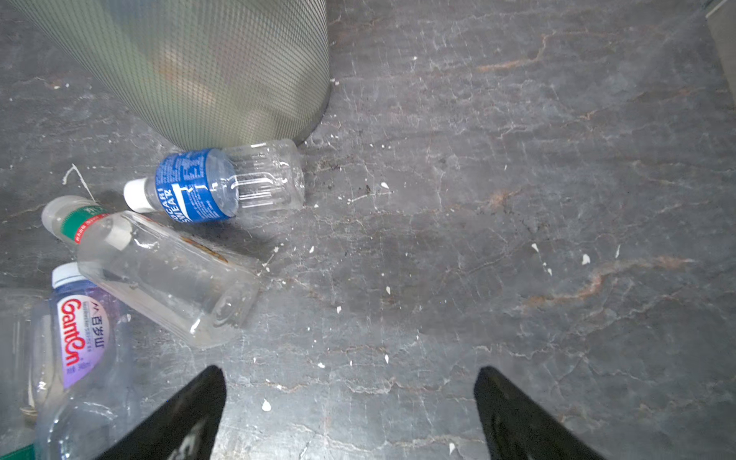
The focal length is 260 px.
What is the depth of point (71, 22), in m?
0.14
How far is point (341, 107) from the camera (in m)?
0.32
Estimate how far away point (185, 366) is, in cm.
23.6
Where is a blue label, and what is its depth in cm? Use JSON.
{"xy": [182, 187], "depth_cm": 22.2}
